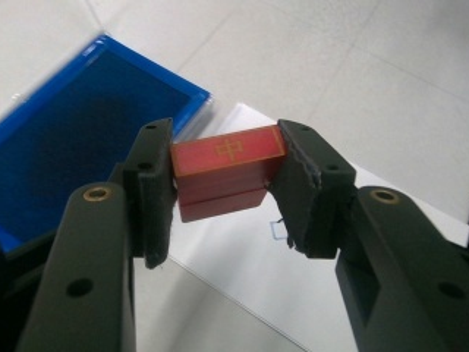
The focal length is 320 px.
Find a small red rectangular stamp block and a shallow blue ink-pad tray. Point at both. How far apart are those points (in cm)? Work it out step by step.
Small red rectangular stamp block: at (227, 170), depth ≈ 8.3 cm
Shallow blue ink-pad tray: at (68, 138), depth ≈ 17.2 cm
Offset across the image ≈ 8.2 cm
Depth offset = 17.2 - 8.3 = 8.9 cm
Straight-line distance = √(offset across the image² + depth offset²) = √(8.2² + 8.9²) = 12.1 cm
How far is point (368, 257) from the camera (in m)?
0.069
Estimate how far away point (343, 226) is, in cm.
7.6
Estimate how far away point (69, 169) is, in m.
0.164
